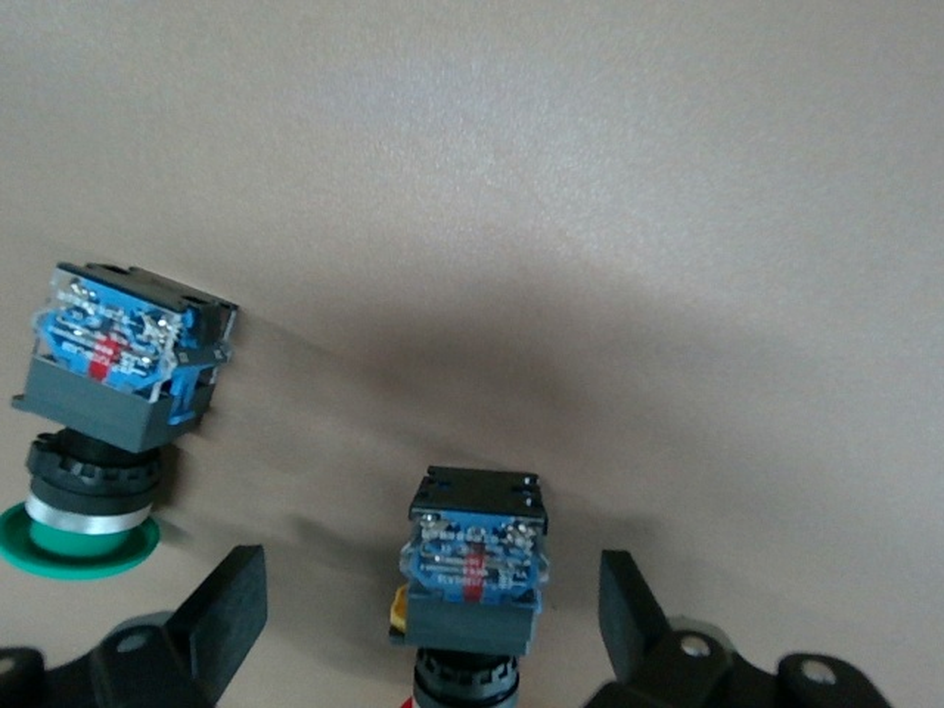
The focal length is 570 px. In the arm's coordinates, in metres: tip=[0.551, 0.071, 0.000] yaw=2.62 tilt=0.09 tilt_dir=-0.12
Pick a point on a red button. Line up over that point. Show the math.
Red button: at (472, 583)
Where the gripper would land: (438, 564)
Gap right in the image: about 0.013 m
Gap up in the image: about 0.006 m (as if seen from straight overhead; perspective puts the point's pixel below the landing spot)
Image right, in the arm's axes = (cos(yaw), sin(yaw)) = (cos(2.62), sin(2.62)) = (-0.867, 0.498)
Image up, in the arm's axes = (-sin(yaw), cos(yaw)) = (-0.498, -0.867)
Move = gap right * image right + gap up * image up = 0.013 * (-0.867, 0.498) + 0.006 * (-0.498, -0.867) = (-0.014, 0.001) m
Goal = tip + move = (0.551, 0.071) + (-0.014, 0.001) = (0.537, 0.072) m
Length of the move = sqrt((-0.014)^2 + 0.001^2) = 0.014 m
Already lined up (within 0.02 m)? 0.014 < 0.02, so yes
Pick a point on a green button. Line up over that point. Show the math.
Green button: at (109, 406)
Where the gripper would land: (438, 564)
Gap right in the image: about -0.076 m
Gap up in the image: about 0.052 m
Image right, in the arm's axes = (cos(yaw), sin(yaw)) = (cos(2.62), sin(2.62)) = (-0.867, 0.498)
Image up, in the arm's axes = (-sin(yaw), cos(yaw)) = (-0.498, -0.867)
Move = gap right * image right + gap up * image up = -0.076 * (-0.867, 0.498) + 0.052 * (-0.498, -0.867) = (0.040, -0.083) m
Goal = tip + move = (0.551, 0.071) + (0.040, -0.083) = (0.591, -0.012) m
Length of the move = sqrt(0.040^2 + (-0.083)^2) = 0.092 m
Already lined up (within 0.02 m)? 0.092 >= 0.02, so no
